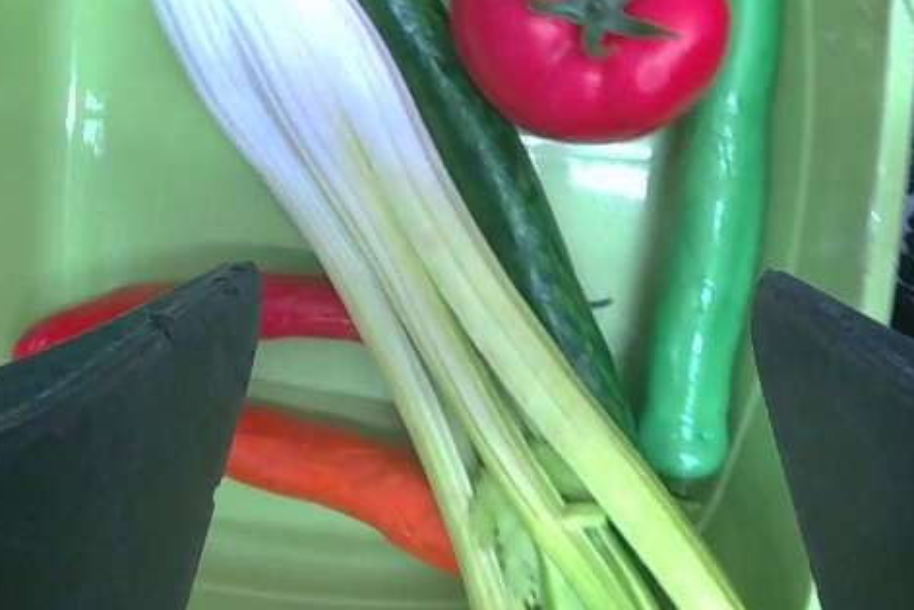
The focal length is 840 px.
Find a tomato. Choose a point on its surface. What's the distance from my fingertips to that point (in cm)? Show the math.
Where the fingertips would meet: at (502, 288), depth ≈ 14.9 cm
Tomato: at (589, 10), depth ≈ 23.0 cm
Ahead = object depth − fingertip depth = 23.0 − 14.9 = 8.1 cm
Right of the fingertips ≈ 2.3 cm
Down from the fingertips ≈ -6.6 cm
Straight-line distance = √(ahead² + right² + down²) = √(8.1² + 2.3² + (-6.6)²) = 10.7 cm
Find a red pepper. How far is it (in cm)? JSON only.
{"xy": [304, 314], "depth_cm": 27.2}
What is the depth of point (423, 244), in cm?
24.9
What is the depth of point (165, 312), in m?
0.116
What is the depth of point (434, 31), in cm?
26.3
